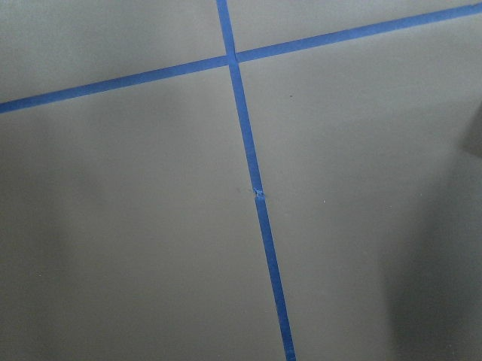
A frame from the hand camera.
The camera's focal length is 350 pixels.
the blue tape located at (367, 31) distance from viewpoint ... 33.8 centimeters
